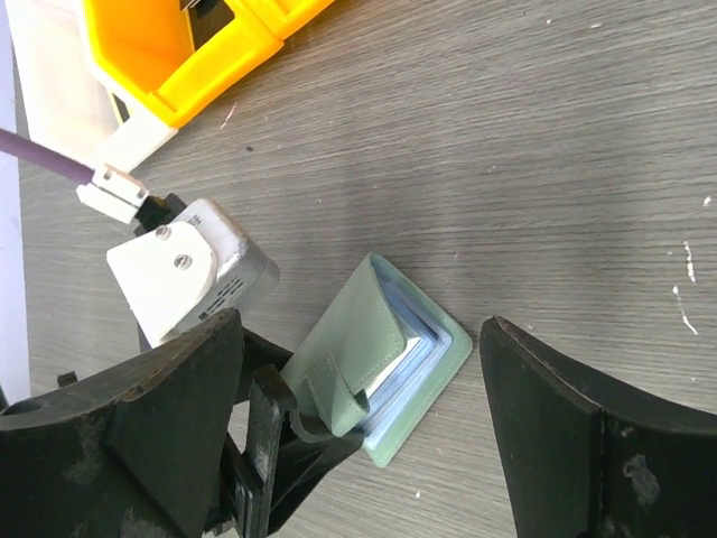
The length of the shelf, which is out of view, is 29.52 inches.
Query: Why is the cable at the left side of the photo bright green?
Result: The cable at the left is purple, not bright green.
Query: Find the depth of the sage-green cover located at column 357, row 336.
Result: About 25.0 centimetres.
Query: depth of point column 443, row 419
Result: About 26.9 centimetres.
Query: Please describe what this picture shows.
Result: The picture shows black gripper jaws around a small green folding case with pale inserts on a grey wood-grain surface, with a metallic device on a purple cable and a yellow-orange plastic object nearby.
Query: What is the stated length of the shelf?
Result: The stated length of the shelf is 29.52 inches.
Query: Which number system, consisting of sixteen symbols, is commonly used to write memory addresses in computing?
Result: Hexadecimal
